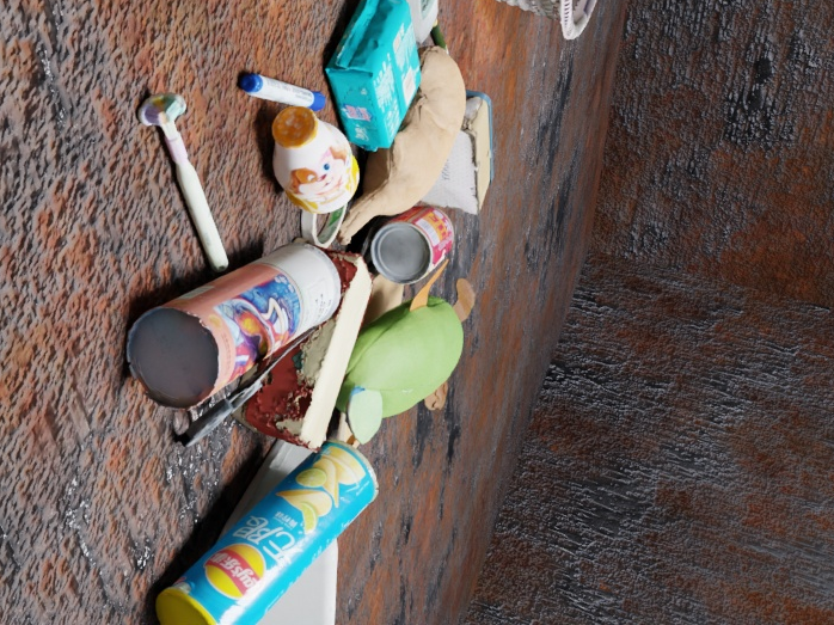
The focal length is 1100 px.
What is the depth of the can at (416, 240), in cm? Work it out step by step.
Edge pixels: (374, 270), (446, 215)
True size across the view ≈ 9.5 cm
Apparent size = √((446 − 374)² + (270 − 215)²) = 91 px
Distance from the camera = focal length × true size / apparent size = 1100 × 9.5 / 91 = 114.8 cm
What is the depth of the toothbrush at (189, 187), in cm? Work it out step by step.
Edge pixels: (166, 92), (215, 272)
True size across the view ≈ 12.4 cm
Apparent size = √((215 − 166)² + (272 − 92)²) = 187 px
Distance from the camera = focal length × true size / apparent size = 1100 × 12.4 / 187 = 72.9 cm
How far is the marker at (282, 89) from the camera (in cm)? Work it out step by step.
Edge pixels: (238, 80), (325, 104)
True size across the view ≈ 6.9 cm
Apparent size = √((325 − 238)² + (104 − 80)²) = 90 px
Distance from the camera = focal length × true size / apparent size = 1100 × 6.9 / 90 = 84.3 cm
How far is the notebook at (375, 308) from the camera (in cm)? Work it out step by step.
Edge pixels: (388, 281), (331, 435)
True size across the view ≈ 17.8 cm
Apparent size = √((388 − 331)² + (435 − 281)²) = 164 px
Distance from the camera = focal length × true size / apparent size = 1100 × 17.8 / 164 = 119.4 cm
